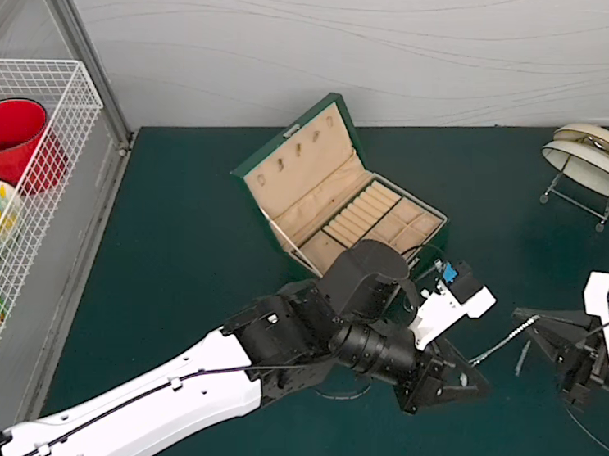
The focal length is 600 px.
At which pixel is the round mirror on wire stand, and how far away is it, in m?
(599, 169), 0.942 m
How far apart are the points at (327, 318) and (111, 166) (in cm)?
88.0
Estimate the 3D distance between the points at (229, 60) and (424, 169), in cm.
42.4
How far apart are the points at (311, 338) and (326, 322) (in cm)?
1.9
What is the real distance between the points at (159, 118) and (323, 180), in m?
0.43
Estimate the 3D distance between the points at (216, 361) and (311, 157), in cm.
54.4
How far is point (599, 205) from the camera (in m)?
1.09
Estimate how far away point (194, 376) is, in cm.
48.1
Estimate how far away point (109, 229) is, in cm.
108.2
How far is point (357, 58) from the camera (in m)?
1.13
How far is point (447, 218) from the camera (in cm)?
101.9
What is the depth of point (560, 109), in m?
1.24
